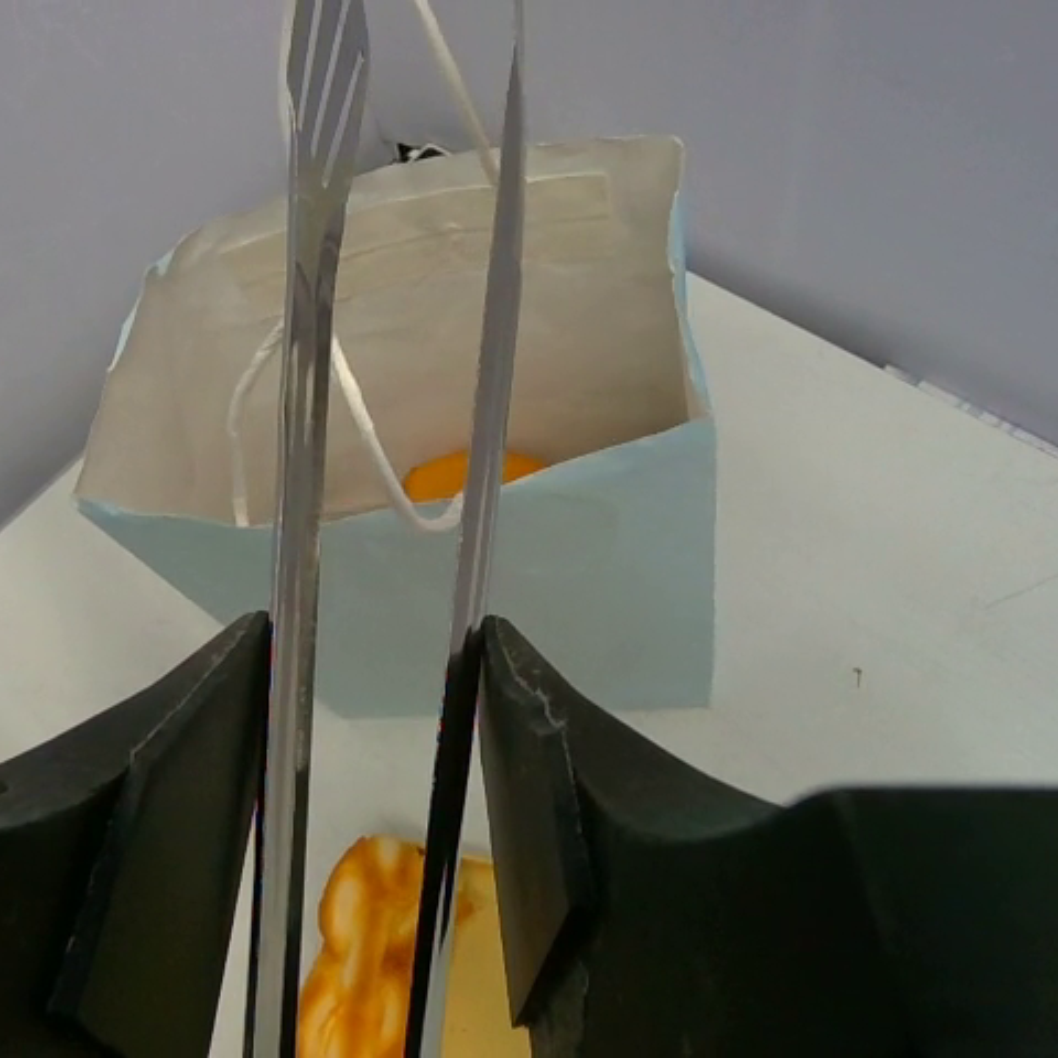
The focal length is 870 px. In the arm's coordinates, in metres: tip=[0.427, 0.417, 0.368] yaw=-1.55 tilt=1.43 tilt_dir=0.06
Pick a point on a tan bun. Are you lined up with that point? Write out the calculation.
Tan bun: at (358, 981)
Spot straight below the gripper: (578, 912)
Gap right in the picture ≈ -0.104 m
Gap up in the picture ≈ -0.034 m
Picture right, in the arm's axes = (cos(yaw), sin(yaw)) = (cos(-1.55), sin(-1.55)) = (0.021, -1.000)
Picture up, in the arm's axes = (-sin(yaw), cos(yaw)) = (1.000, 0.021)
Move = gap right × picture right + gap up × picture up = -0.104 × (0.021, -1.000) + (-0.034) × (1.000, 0.021) = (-0.036, 0.103) m
New position = tip + move = (0.427, 0.417) + (-0.036, 0.103) = (0.391, 0.520) m
Length of the move = √((-0.036)² + 0.103²) = 0.109 m
Lined up (within 0.02 m)? 0.109 ≥ 0.02, so no
